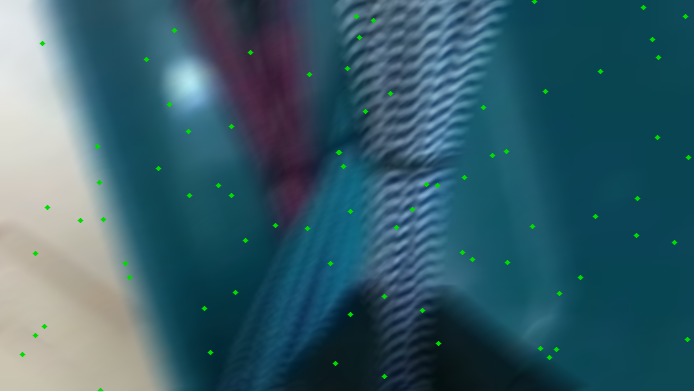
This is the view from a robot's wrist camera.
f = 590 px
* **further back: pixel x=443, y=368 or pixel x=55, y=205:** pixel x=55, y=205
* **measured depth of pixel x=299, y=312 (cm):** 14.5
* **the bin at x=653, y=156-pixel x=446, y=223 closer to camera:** bin at x=653, y=156
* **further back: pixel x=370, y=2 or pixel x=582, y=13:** pixel x=582, y=13
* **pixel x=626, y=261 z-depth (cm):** 17.8
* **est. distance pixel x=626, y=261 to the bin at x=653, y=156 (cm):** 3.4
